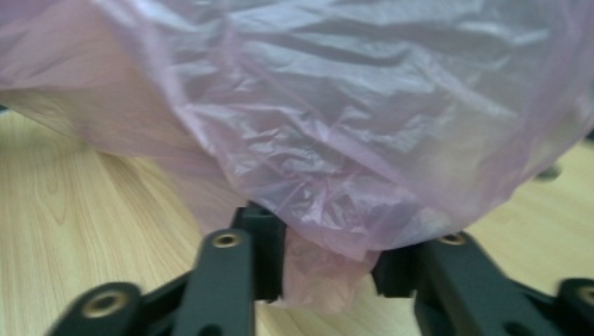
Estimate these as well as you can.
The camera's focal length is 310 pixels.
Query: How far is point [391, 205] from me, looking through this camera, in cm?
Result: 7.2
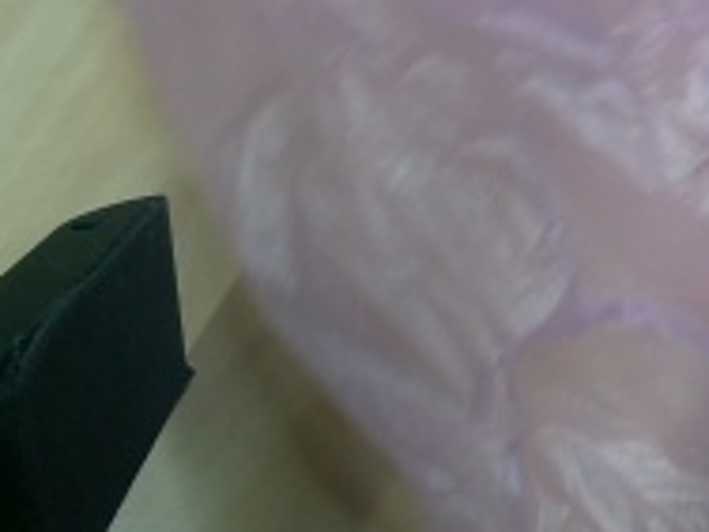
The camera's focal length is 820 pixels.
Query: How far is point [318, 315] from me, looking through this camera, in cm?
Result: 9.0
